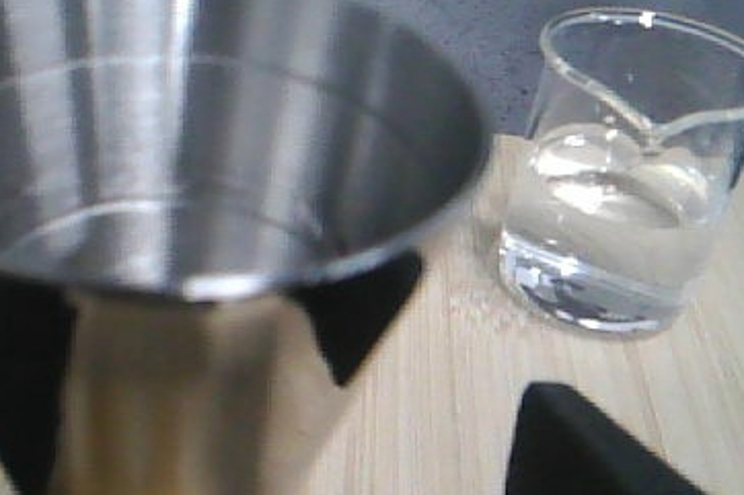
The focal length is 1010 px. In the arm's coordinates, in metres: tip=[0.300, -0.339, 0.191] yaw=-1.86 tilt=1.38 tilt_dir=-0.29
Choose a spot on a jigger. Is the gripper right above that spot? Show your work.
Jigger: pixel (173, 263)
Spot straight below the gripper: (242, 446)
Offset right in the picture ≈ -0.009 m
Offset up in the picture ≈ 0.002 m
Picture right, in the arm's axes = (cos(yaw), sin(yaw)) = (cos(-1.86), sin(-1.86)) = (-0.285, -0.958)
Picture up, in the arm's axes = (-sin(yaw), cos(yaw)) = (0.958, -0.285)
Move = offset right * picture right + offset up * picture up = -0.009 * (-0.285, -0.958) + 0.002 * (0.958, -0.285) = (0.004, 0.008) m
New position = tip + move = (0.300, -0.339) + (0.004, 0.008) = (0.304, -0.331) m
Length of the move = sqrt(0.004^2 + 0.008^2) = 0.009 m
Lined up (within 0.02 m)? 0.009 < 0.02, so yes
